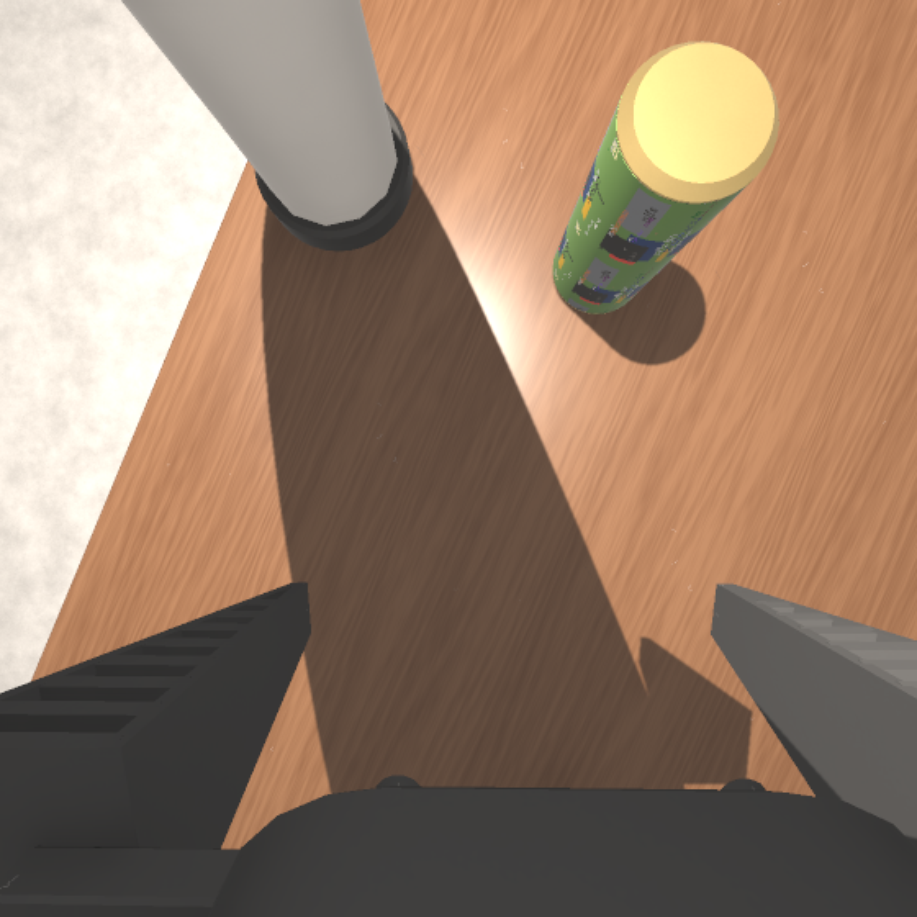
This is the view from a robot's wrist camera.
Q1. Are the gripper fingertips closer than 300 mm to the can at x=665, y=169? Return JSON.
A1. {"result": true}

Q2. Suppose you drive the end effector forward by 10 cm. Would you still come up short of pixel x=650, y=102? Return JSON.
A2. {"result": false}

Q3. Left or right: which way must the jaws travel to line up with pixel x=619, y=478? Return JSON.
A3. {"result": "right"}

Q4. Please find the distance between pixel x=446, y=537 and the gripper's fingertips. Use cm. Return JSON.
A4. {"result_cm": 17.8}

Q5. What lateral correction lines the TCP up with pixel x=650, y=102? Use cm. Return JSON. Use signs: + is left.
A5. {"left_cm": -4.8}

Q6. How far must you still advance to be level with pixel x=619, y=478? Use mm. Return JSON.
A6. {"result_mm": 176}

